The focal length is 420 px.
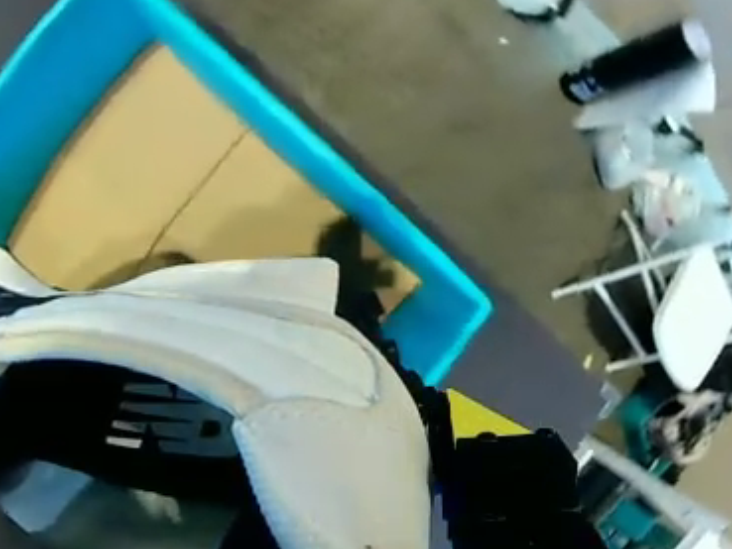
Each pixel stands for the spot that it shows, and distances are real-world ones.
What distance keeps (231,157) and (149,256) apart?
0.12 meters

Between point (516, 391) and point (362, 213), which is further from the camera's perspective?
point (516, 391)

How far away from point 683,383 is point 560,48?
1.19m

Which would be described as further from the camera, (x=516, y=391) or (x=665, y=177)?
(x=665, y=177)

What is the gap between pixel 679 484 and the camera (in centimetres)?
147.7

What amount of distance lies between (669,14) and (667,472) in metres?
1.88

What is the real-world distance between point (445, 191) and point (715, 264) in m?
0.88

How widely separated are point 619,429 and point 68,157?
189.0cm

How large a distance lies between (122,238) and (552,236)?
1.25 metres

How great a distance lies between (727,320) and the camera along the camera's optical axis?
3.124ft

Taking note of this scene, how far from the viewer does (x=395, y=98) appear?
1.13m

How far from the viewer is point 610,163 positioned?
3.901 feet

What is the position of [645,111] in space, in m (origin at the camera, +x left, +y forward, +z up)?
(-0.799, 0.939, 0.462)

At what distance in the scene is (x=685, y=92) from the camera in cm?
77.3

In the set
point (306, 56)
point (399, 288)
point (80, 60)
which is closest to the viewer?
point (80, 60)

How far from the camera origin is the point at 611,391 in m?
0.46

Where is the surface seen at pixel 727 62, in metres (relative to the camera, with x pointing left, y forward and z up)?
(-1.137, 0.823, 0.662)

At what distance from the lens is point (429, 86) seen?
113.9cm

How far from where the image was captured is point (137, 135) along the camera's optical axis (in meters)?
0.33

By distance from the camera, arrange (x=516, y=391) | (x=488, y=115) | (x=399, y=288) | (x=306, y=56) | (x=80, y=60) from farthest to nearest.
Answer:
(x=488, y=115)
(x=306, y=56)
(x=516, y=391)
(x=399, y=288)
(x=80, y=60)

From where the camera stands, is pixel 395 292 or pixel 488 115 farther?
pixel 488 115

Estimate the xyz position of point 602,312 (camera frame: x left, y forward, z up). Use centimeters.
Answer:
(-84.8, 133.9, -15.2)

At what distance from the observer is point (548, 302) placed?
128.9 cm
